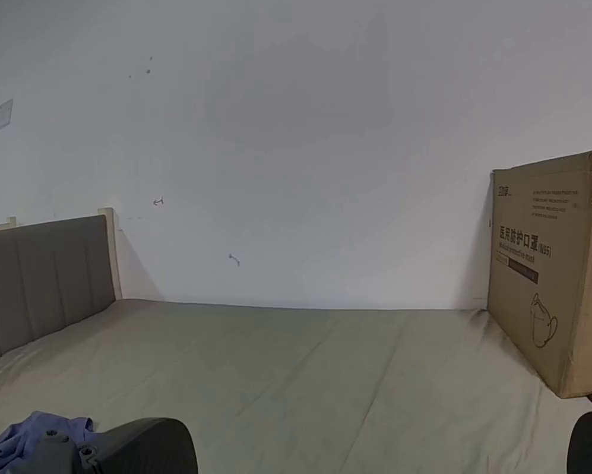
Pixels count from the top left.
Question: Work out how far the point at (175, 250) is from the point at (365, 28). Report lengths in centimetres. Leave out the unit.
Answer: 108.8

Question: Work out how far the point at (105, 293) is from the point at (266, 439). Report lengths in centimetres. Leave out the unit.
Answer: 110.5

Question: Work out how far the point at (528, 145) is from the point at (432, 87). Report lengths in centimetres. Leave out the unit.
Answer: 39.3

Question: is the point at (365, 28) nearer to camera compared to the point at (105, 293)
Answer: yes

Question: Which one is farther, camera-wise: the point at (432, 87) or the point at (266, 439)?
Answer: point at (432, 87)

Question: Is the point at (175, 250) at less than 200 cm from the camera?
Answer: yes

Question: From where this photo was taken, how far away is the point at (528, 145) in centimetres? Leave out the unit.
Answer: 93.4

